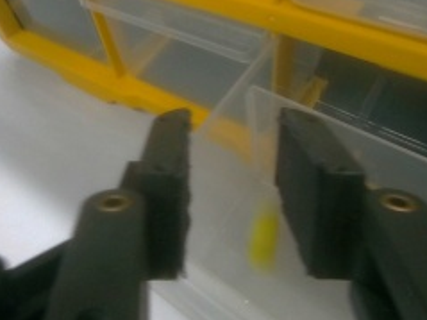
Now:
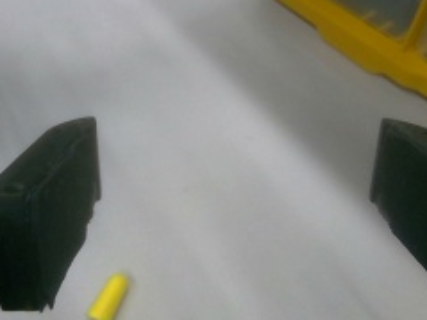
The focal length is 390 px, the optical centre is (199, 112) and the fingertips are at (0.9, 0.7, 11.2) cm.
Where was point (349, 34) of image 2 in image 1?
[76, 75]
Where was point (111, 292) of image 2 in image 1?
out of view
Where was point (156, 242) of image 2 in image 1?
out of view
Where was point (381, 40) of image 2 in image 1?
[101, 72]
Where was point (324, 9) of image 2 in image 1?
[56, 57]
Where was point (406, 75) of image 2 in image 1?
[124, 98]
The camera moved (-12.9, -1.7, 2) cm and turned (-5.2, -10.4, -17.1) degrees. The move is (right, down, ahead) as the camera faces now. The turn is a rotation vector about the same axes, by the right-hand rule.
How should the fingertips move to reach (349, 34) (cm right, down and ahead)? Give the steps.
Match in image 1: (76, 75)
Lens distortion: small
Without the rotation = (76, 75) rotated by (5.2, 10.4, 17.1) degrees = (169, 18)
Shift in x = 169 - 349 = -180 px
Pixels from centre = 169 - 199 = -30 px
Depth = (focal length * move right - pixels from centre * move ahead) / shift = (390 * (-12.9) - (-30) * 2) / (-180) = (-5031 - (-60)) / (-180) = -4971 / (-180) = 27.6 cm
Right of the camera = (x - centre x) * depth / focal length = (349 - 199) * 27.6 / 390 = 10.6 cm
Down from the camera = (y - centre y) * depth / focal length = (34 - 112) * 27.6 / 390 = -5.5 cm
From the fingertips = (right, down, depth) - fingertips = (10.6, -5.5, 27.6) - (0.9, 0.7, 11.2) = (9.7, -6.2, 16.4) cm
If I closed now, would that point be between the fingertips? no
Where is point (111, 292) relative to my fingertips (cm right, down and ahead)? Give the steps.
Match in image 1: out of view, so can't triangulate
Estimated depth ~ 19.3 cm
Right of the camera = (x - centre x) * depth / focal length = (111 - 199) * 19.3 / 390 = -4.4 cm
Down from the camera = (y - centre y) * depth / focal length = (292 - 112) * 19.3 / 390 = 8.9 cm
From the fingertips = (right, down, depth) - fingertips = (-4.4, 8.9, 19.3) - (0.9, 0.7, 11.2) = (-5.3, 8.2, 8.1) cm
If I closed now, would that point be between the fingertips? no
